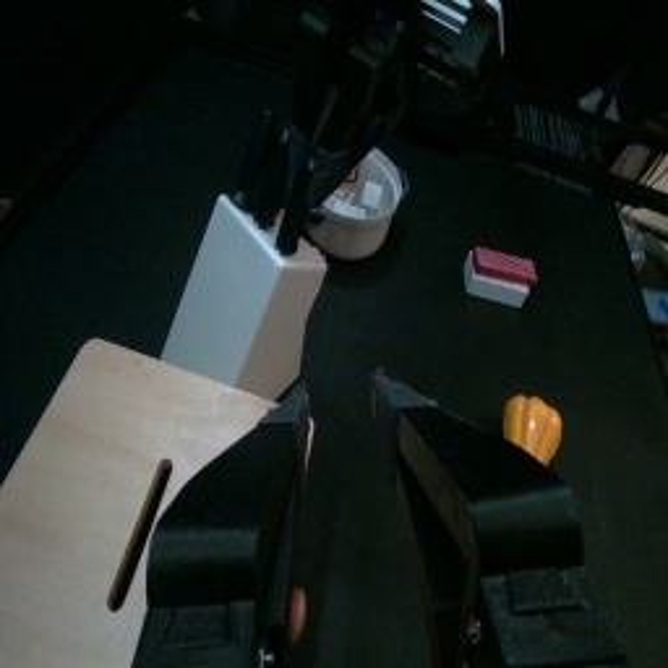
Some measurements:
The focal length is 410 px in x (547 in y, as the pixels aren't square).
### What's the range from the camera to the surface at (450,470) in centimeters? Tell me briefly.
That's 6.9 centimeters.

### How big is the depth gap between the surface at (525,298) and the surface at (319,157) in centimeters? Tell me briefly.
It's 26.2 centimeters farther away.

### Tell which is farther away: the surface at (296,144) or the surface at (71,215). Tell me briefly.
Looks like the surface at (71,215).

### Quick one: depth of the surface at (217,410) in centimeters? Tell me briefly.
About 23.6 centimeters from the camera.

